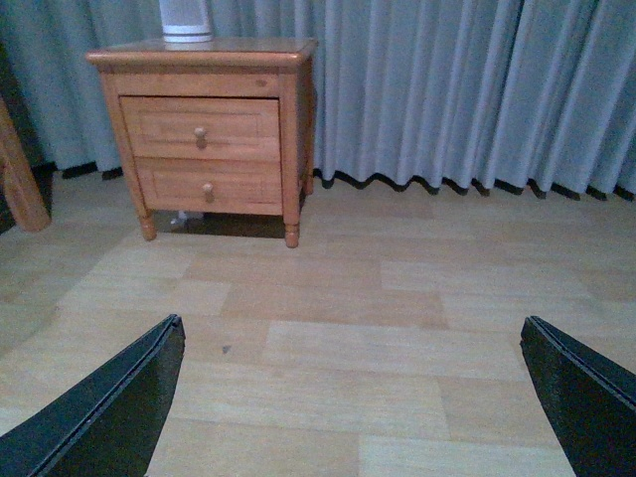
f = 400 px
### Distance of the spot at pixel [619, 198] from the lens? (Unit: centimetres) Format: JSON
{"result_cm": 137.0}

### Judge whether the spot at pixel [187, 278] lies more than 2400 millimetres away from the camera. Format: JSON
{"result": false}

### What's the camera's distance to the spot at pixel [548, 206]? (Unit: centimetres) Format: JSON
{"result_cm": 134.4}

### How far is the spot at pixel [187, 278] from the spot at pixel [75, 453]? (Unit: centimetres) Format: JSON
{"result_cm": 100.0}

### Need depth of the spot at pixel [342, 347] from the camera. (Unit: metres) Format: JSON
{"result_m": 0.821}

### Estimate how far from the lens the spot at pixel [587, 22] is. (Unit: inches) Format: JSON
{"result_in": 40.4}

